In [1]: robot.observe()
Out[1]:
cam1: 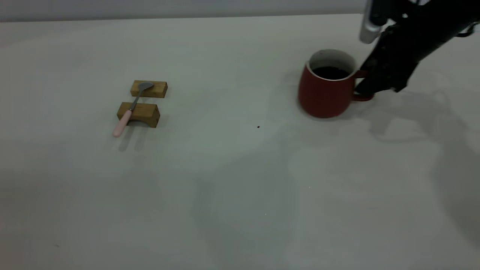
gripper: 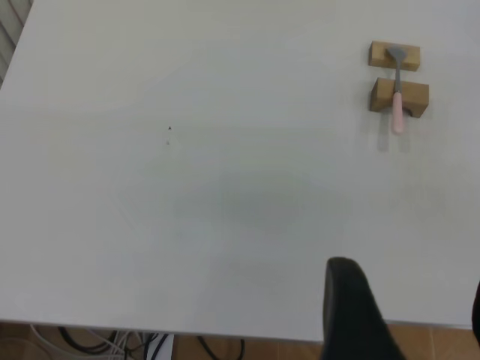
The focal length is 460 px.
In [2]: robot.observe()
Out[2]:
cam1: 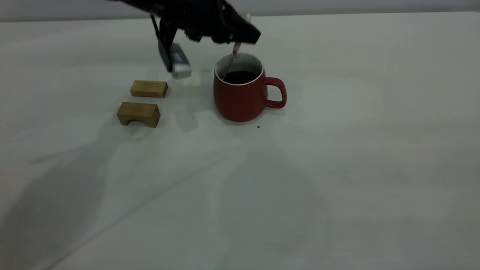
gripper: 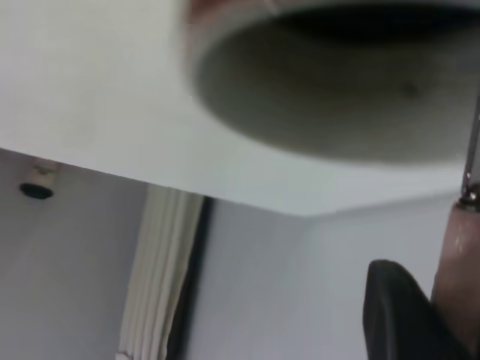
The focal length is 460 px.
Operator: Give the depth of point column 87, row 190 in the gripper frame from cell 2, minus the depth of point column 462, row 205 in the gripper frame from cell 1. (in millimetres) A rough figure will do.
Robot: 601
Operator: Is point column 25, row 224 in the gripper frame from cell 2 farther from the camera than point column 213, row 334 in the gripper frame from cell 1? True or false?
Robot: true
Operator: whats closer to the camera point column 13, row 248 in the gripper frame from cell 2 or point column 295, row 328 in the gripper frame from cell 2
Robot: point column 295, row 328 in the gripper frame from cell 2
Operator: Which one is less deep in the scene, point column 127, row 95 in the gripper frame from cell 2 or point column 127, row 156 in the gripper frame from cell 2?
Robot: point column 127, row 95 in the gripper frame from cell 2
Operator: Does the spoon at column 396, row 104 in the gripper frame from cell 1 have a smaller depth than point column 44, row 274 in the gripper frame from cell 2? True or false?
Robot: true
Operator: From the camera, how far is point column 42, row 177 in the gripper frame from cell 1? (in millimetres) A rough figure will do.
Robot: 539
